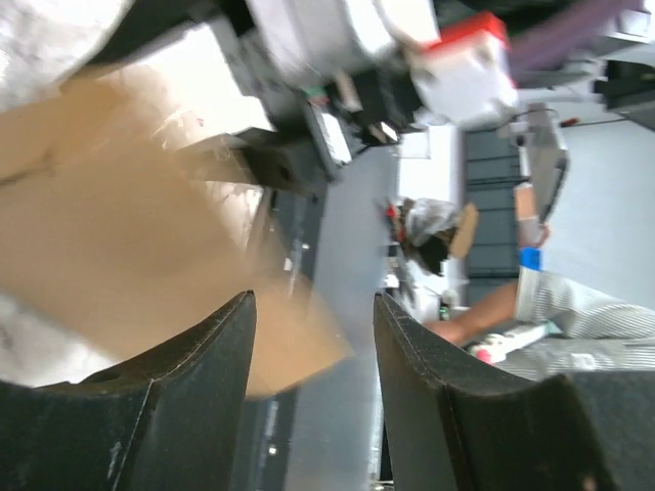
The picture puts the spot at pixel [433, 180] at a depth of 8.1 ft.
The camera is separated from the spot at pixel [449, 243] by 6.2 ft.
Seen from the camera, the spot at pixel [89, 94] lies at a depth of 0.5 ft.
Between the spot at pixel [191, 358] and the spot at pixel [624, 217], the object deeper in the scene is the spot at pixel [624, 217].
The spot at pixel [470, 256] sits 8.0 ft from the camera.
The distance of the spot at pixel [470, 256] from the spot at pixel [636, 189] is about 4.0 ft.
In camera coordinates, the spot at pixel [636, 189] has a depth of 8.5 ft.
